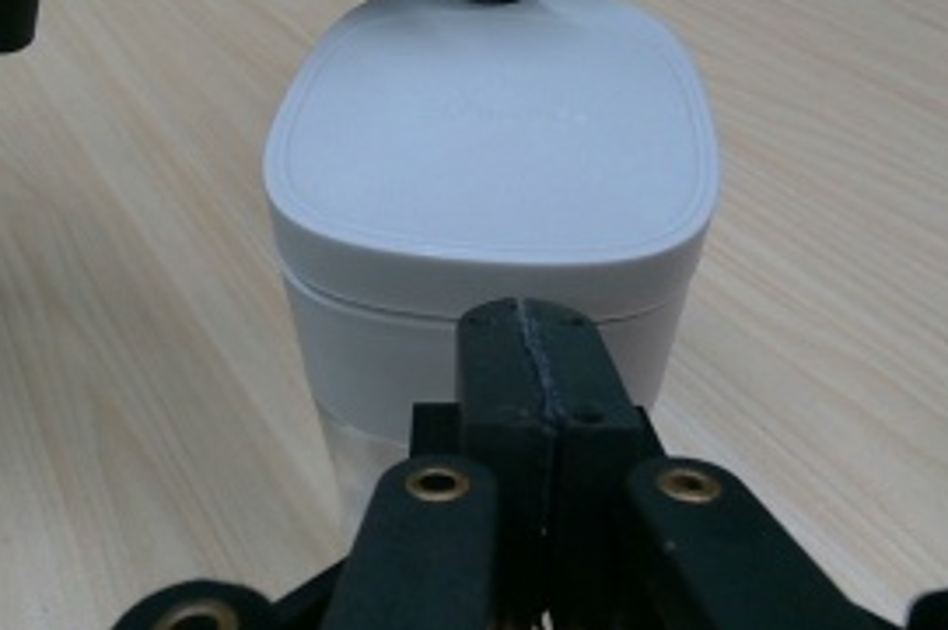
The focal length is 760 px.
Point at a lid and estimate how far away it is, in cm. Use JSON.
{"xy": [494, 155], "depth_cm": 12.4}
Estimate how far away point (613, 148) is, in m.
0.125
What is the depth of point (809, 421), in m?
0.225
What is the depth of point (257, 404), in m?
0.232
